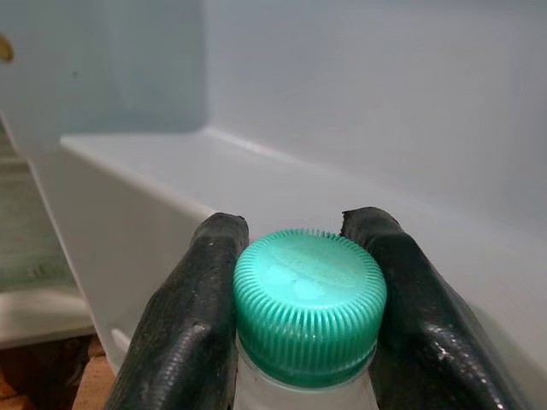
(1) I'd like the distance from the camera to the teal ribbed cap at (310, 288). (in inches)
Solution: 2.5 inches
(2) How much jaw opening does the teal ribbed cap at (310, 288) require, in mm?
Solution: 27 millimetres
